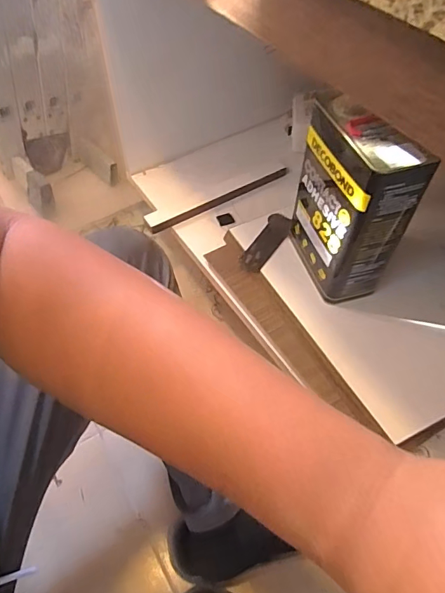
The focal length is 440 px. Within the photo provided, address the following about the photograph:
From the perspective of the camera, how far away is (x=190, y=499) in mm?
568

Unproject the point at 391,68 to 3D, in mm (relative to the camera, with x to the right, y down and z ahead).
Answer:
(111, -151, 314)

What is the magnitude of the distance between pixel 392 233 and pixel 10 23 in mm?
920

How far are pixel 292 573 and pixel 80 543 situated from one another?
321mm

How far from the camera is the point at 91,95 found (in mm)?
1136

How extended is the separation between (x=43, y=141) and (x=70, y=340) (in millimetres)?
1104

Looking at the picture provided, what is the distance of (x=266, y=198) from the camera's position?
90.6cm

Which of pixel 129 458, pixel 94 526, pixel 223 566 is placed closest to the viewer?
pixel 223 566

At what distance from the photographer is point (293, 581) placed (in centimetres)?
61.5

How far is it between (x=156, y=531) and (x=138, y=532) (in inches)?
1.10

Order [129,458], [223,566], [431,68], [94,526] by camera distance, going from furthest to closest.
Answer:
[129,458], [94,526], [223,566], [431,68]

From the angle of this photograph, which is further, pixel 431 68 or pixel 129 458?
pixel 129 458

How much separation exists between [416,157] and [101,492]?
65.5cm

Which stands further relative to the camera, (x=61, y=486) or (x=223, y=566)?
(x=61, y=486)

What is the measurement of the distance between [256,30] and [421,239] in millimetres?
487

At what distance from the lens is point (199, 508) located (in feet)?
1.839

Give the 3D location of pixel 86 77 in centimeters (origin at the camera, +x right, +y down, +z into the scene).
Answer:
(-34.8, -53.6, 109.6)

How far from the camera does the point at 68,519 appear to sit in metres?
0.653

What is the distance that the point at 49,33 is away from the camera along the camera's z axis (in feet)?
3.262

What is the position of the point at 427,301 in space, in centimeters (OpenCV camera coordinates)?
(31.2, 1.4, 70.4)

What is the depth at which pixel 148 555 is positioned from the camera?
0.634 meters

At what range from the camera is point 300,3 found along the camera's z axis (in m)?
0.356
